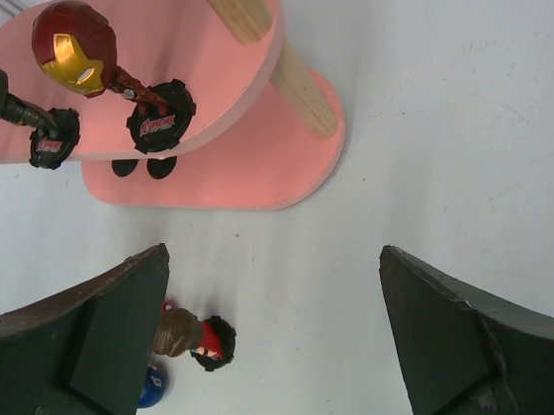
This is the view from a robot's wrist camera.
The distance separating the surface at column 36, row 144 and the surface at column 186, row 173 is roughly 17.5 centimeters.
The distance between the lens and the surface at column 170, row 390 is 43.7 centimeters.
distance from the surface at column 170, row 390 to the surface at column 375, row 52 is roughly 45.5 centimeters
The surface at column 36, row 144 appears at a camera distance of 33.5 centimeters.
